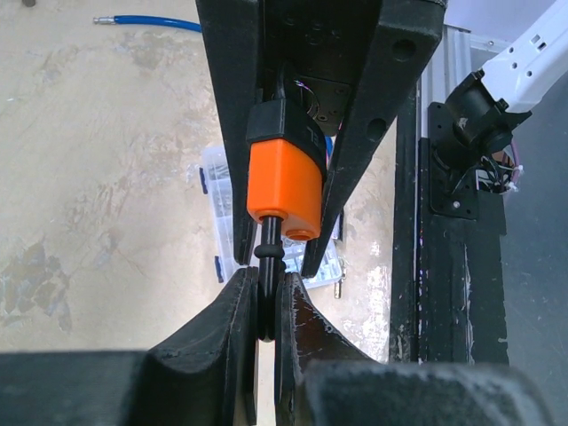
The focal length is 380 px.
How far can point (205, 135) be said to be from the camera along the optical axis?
552 mm

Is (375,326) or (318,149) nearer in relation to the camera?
(318,149)

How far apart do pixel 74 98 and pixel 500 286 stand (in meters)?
0.647

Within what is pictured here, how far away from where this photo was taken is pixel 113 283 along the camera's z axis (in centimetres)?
45.1

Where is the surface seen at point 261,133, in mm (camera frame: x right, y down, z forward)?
(-8, -29, 138)

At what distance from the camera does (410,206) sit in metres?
0.543

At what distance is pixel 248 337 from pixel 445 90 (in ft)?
2.192

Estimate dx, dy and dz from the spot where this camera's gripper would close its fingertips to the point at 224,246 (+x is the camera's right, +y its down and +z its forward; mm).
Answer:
(-63, 13, 296)

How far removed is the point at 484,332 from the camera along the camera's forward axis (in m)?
0.467

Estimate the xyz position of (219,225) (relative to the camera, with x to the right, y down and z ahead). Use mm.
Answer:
(-76, 15, 452)

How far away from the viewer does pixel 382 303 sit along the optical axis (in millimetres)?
478

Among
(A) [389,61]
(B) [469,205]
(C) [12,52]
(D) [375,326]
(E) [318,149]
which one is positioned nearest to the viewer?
(A) [389,61]

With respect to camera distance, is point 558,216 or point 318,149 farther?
point 558,216

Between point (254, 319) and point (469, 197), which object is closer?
point (254, 319)

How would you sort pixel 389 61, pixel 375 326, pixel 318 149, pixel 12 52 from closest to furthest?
pixel 389 61 → pixel 318 149 → pixel 375 326 → pixel 12 52

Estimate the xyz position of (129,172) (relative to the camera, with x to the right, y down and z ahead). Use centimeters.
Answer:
(-20.7, -5.4, 51.4)

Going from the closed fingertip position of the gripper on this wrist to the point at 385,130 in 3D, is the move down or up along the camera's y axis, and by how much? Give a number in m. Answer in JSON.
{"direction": "up", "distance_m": 0.058}

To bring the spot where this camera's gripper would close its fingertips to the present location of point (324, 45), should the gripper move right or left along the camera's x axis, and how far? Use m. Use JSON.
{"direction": "right", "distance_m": 0.021}

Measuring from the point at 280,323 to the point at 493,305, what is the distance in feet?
1.594

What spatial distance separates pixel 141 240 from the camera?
477 millimetres

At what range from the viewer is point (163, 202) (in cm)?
50.1

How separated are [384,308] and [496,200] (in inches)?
9.58

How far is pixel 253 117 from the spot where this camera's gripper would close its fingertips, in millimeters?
61

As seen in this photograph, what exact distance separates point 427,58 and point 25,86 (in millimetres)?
615

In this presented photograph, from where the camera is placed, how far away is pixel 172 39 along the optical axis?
624 millimetres

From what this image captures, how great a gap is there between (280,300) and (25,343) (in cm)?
43.0

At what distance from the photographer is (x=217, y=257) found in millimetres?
438
